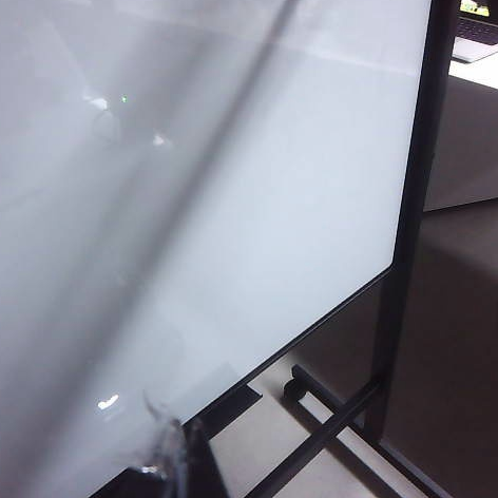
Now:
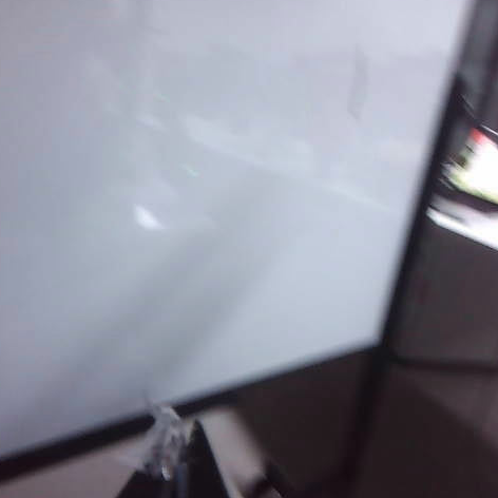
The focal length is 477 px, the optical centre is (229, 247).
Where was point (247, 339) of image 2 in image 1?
[250, 333]
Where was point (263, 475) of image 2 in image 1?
[291, 375]
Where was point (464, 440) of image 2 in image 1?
[487, 287]
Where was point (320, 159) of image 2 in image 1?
[295, 102]
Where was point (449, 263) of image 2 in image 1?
[452, 103]
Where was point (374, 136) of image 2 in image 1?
[364, 39]
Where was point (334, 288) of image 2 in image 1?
[342, 238]
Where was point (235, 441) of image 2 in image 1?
hidden
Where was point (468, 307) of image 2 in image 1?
[477, 145]
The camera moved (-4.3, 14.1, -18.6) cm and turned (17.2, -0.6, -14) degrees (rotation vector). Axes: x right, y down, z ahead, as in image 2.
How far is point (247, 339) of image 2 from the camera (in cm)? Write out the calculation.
In image 1: (250, 333)
Lens distortion: small
With the camera's turn undone = (250, 333) rotated by (-17.2, 0.6, 14) degrees = (215, 497)
Shift in y = 497 - 339 = 158 px
Pixels from centre = 497 - 247 = 250 px
Depth = (focal length * move down - pixels from centre * move ahead) / shift = (477 * 14.1 - 250 * (-18.6)) / 158 = (6725.7 - (-4650)) / 158 = 11375.7 / 158 = 72.0 cm
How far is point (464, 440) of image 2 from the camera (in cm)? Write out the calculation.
In image 1: (487, 287)
Lens distortion: small
With the camera's turn undone = (487, 287) rotated by (-17.2, 0.6, 14) degrees = (481, 510)
Shift in y = 510 - 440 = 70 px
Pixels from centre = 510 - 247 = 263 px
Depth = (focal length * move down - pixels from centre * move ahead) / shift = (477 * 14.1 - 263 * (-18.6)) / 70 = (6725.7 - (-4891.8)) / 70 = 11617.5 / 70 = 166.0 cm
